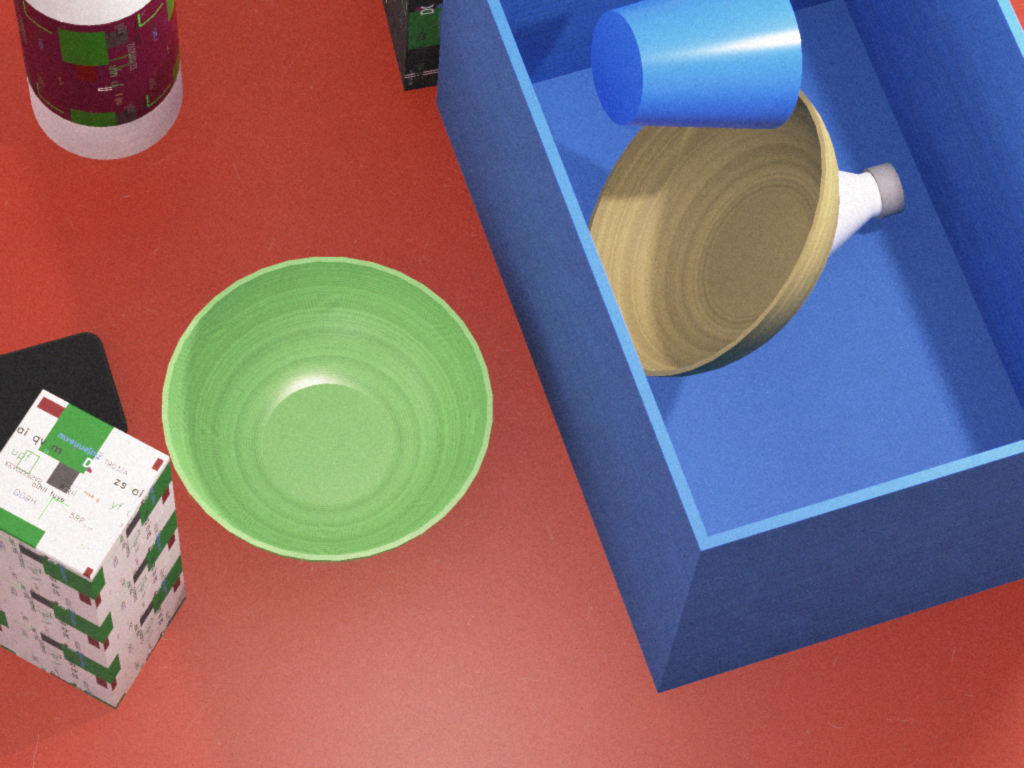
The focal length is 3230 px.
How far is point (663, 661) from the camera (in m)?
1.71
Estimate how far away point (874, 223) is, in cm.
187.2
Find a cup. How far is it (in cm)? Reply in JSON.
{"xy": [698, 63], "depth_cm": 165.3}
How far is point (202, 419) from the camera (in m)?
1.78
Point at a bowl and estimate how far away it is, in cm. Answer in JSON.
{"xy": [716, 236], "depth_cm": 177.7}
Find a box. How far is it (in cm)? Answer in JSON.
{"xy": [86, 549], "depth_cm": 155.1}
